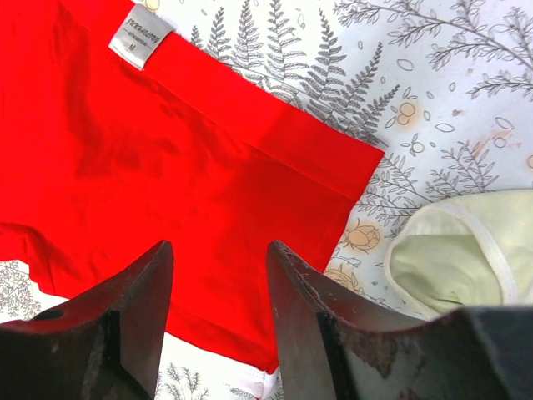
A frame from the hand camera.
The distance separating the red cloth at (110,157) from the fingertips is 13.7 cm.
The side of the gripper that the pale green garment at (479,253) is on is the right.
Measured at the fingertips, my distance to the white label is 17.5 cm.
